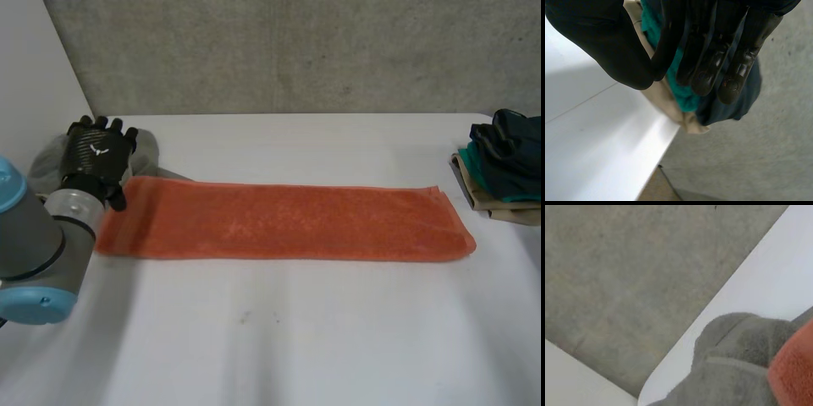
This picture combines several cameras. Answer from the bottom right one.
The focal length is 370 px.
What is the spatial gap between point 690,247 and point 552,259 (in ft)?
0.755

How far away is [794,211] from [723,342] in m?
0.280

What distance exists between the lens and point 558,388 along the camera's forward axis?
55.6 cm

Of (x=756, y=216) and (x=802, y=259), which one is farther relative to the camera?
(x=756, y=216)

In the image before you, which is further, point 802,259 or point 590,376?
point 590,376

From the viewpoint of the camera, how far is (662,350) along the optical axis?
27.13 inches

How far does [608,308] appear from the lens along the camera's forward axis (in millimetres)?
658

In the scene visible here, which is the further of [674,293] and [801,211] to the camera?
[674,293]

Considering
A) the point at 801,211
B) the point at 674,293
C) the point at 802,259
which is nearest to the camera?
the point at 802,259

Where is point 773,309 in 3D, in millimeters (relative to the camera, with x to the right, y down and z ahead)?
(113, 4, 438)

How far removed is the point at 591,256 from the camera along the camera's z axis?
0.628m

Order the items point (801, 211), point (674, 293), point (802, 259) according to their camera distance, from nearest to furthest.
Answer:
1. point (802, 259)
2. point (801, 211)
3. point (674, 293)

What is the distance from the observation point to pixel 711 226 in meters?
0.631

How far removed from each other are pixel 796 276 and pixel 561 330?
0.416 metres

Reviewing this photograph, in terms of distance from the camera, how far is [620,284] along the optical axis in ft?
2.123

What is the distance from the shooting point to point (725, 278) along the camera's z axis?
2.166 ft

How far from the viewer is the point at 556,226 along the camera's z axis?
0.608 metres

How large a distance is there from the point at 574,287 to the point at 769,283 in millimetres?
332

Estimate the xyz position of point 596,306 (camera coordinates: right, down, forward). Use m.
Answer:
(-0.142, 0.000, 0.655)

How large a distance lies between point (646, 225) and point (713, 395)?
0.346 meters

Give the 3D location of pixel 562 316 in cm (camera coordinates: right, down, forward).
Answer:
(-20.0, 1.8, 65.4)

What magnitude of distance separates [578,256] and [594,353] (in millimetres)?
176

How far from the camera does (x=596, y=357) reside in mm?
681
